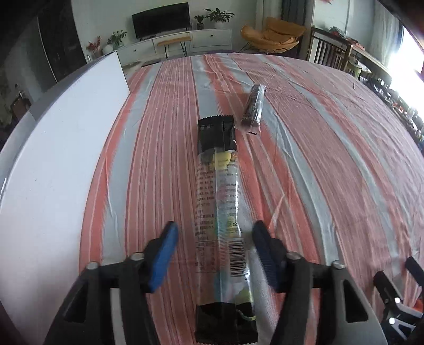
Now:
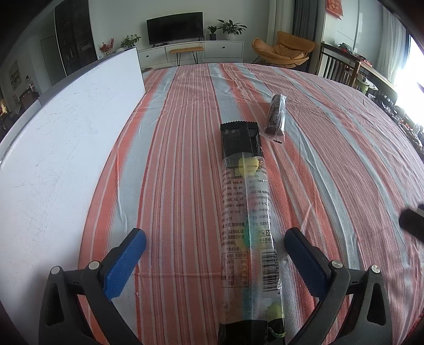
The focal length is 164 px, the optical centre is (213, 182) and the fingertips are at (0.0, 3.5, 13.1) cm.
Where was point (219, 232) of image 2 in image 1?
[194, 223]
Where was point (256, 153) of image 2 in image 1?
[228, 147]
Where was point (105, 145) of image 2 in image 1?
[94, 150]
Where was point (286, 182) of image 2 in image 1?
[260, 173]
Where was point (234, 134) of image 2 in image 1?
[209, 130]
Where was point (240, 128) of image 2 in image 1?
[215, 123]
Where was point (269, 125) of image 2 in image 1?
[244, 118]
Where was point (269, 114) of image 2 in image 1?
[246, 106]
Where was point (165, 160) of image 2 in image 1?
[147, 159]
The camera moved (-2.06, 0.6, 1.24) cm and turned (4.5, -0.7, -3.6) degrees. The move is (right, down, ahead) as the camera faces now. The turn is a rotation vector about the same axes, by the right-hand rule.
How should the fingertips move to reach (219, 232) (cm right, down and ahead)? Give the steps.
In image 1: (194, 223)
Lens distortion: small
With the camera's turn undone = (194, 223) rotated by (-4.5, 0.7, 3.6) degrees = (193, 236)
Parallax in x = 193 - 219 = -26 px
Pixels from centre = 193 - 213 = -20 px
Depth = (focal length · move right - pixels from centre · move ahead) / parallax = (164 · (-2.06) - (-20) · 1.24) / (-26) = (-337.84 - (-24.8)) / (-26) = -313.04 / (-26) = 12.0 cm
Right of the camera = (x - centre x) · depth / focal length = (219 - 213) · 12.0 / 164 = 0.4 cm
Down from the camera = (y - centre y) · depth / focal length = (232 - 182) · 12.0 / 164 = 3.7 cm
Offset = (right, down, depth) - fingertips = (0.4, 3.7, 12.0) - (0.0, 3.5, 13.1) = (0.4, 0.2, -1.1) cm
Would the fingertips close on that exact spot? yes
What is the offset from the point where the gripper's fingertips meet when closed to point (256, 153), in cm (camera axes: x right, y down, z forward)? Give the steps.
In image 1: (228, 147)
Lens distortion: too large to triangulate
Estimated depth ≈ 13.9 cm
Right of the camera ≈ 3.8 cm
Down from the camera ≈ -2.6 cm
Offset = (right, down, depth) - fingertips = (3.8, -2.6, 13.9) - (0.0, 3.5, 13.1) = (3.8, -6.1, 0.8) cm
Would the fingertips close on that exact spot? no
